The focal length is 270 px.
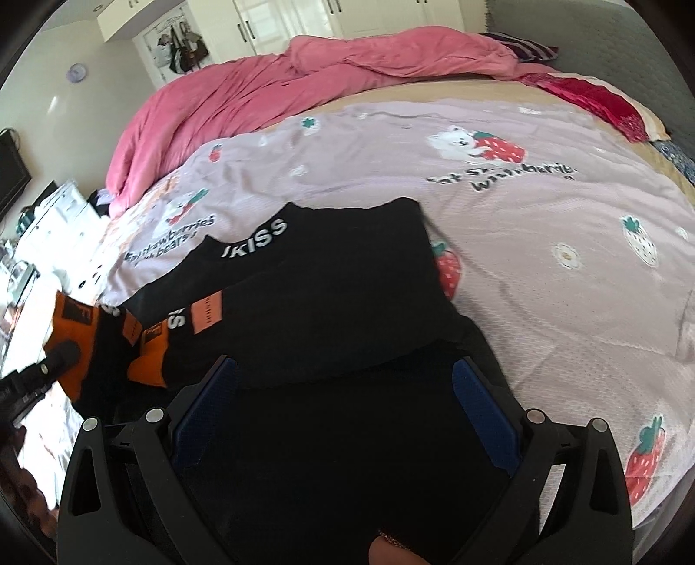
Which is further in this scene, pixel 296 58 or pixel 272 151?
pixel 296 58

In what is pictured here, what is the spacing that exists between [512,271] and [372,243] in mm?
132

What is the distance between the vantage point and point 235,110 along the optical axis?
745 millimetres

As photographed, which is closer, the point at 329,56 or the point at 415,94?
the point at 415,94

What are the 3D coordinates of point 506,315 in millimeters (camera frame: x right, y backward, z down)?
(125, -179, 23)

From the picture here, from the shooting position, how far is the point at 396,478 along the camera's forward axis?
0.127 m

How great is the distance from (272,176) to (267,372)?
0.354 m

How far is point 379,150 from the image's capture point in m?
0.399

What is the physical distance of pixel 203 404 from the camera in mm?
76

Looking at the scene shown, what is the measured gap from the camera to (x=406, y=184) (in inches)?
12.30

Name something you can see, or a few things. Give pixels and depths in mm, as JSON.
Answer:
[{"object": "black garment", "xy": [348, 296], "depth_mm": 218}, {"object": "pink duvet", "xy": [261, 87], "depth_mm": 787}, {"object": "lilac sheet", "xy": [543, 244], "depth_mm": 210}]

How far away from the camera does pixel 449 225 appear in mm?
254

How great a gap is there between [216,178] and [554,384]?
25.19 inches

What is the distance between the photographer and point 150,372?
8.23 inches

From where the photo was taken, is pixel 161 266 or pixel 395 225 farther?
pixel 161 266

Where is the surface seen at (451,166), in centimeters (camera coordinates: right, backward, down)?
(14.7, -32.4, -16.5)

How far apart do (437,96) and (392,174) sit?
1.653 feet

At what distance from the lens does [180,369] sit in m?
0.210
